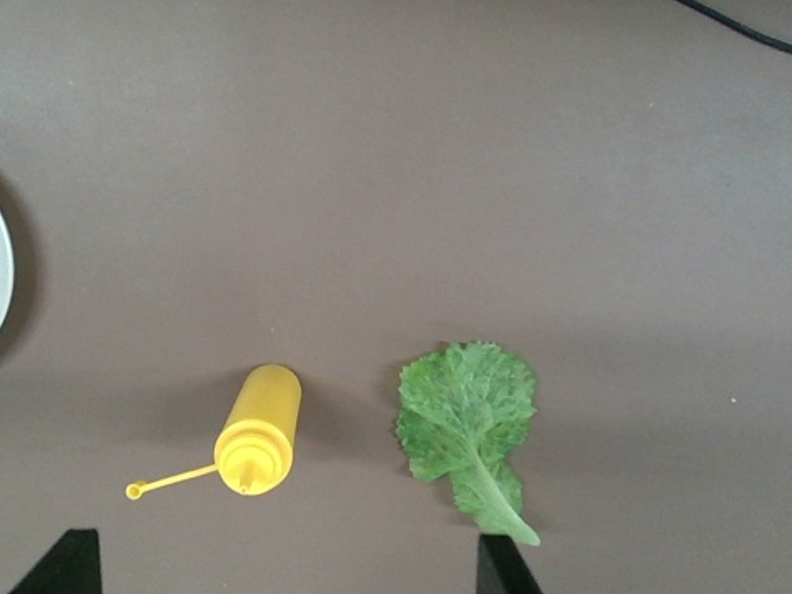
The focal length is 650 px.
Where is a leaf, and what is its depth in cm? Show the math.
Position in the image: (466, 421)
Opposite edges: (464, 343), (468, 515)
Size in the image = sqrt((468 - 464)^2 + (515 - 343)^2) = 172 px
Real size: about 13.8 cm
Depth = focal length * real size / size in the image = 650 * 13.8 / 172 = 52.2 cm
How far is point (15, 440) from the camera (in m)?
0.54
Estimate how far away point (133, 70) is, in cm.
48.4
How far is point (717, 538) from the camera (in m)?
0.54
